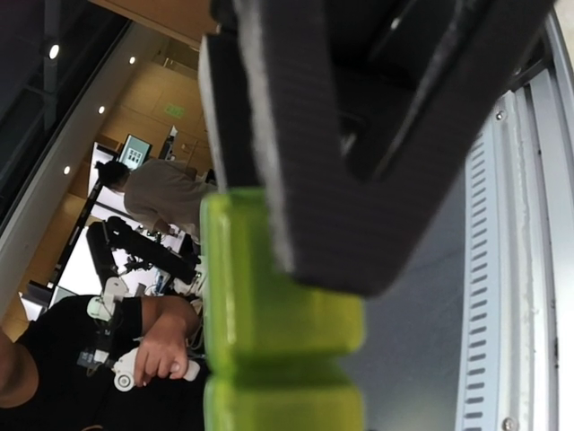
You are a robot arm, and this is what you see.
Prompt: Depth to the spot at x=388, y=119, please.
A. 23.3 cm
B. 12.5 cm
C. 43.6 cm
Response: B.

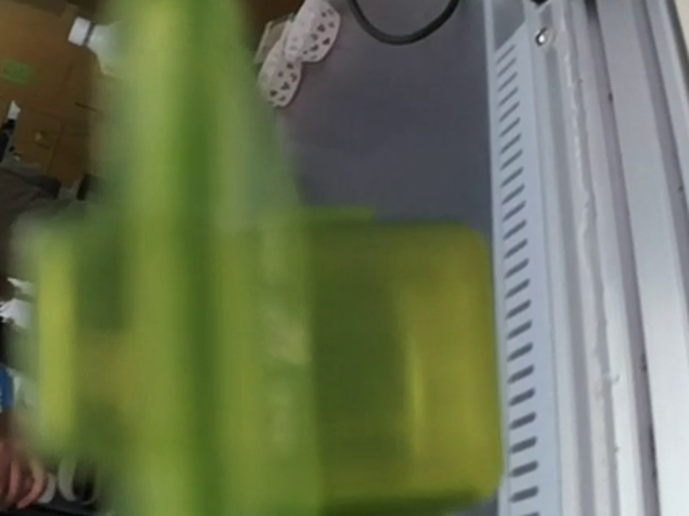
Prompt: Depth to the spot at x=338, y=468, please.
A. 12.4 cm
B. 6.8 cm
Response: B.

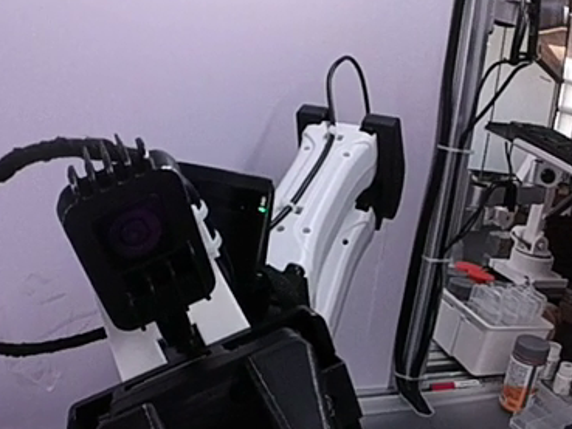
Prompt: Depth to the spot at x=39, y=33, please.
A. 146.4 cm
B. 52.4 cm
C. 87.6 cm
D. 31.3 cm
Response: B.

